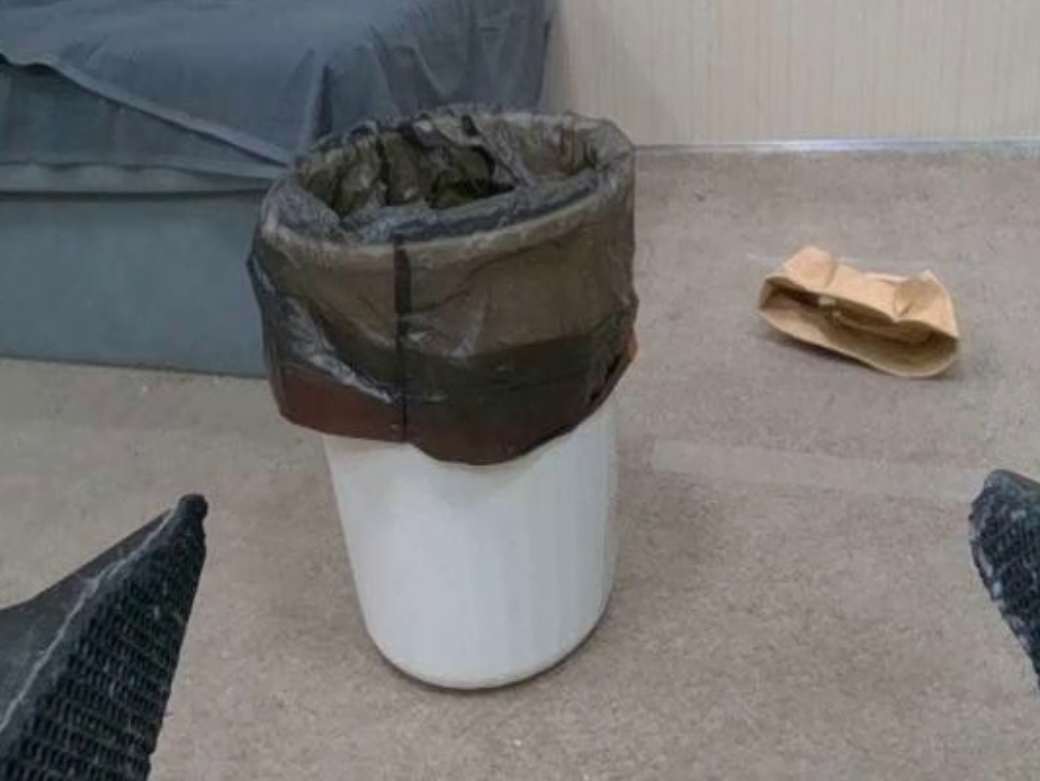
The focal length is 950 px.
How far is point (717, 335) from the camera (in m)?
1.050
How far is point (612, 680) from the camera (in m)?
0.653
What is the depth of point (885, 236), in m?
1.221
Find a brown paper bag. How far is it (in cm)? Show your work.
Pixel: (861, 308)
Edge pixels: (759, 290), (959, 334)
Size in pixels = sqrt((959 - 759)^2 + (334 - 290)^2) = 205 px
Real size ≈ 20.6 cm
Distance from the camera = focal length * real size / size in pixels = 950 * 20.6 / 205 = 95.5 cm
